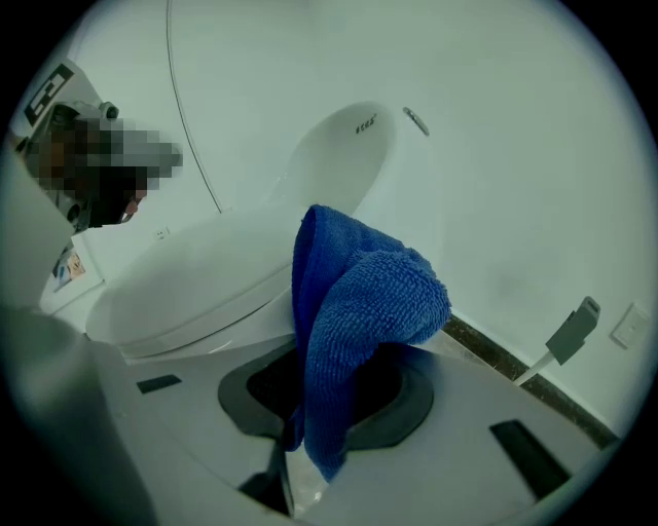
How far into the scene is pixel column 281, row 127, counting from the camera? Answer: 25.0 inches
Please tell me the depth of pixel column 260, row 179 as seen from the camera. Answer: 27.3 inches
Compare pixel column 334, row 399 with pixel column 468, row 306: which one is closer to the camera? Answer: Pixel column 334, row 399
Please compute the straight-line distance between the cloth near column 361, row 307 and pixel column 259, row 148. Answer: 34.7 inches
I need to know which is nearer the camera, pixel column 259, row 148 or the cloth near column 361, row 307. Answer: The cloth near column 361, row 307
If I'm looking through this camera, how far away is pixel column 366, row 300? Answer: 3.0 inches
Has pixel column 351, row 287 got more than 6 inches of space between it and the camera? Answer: Nope
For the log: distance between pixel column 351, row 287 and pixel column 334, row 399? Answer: 2.4 inches
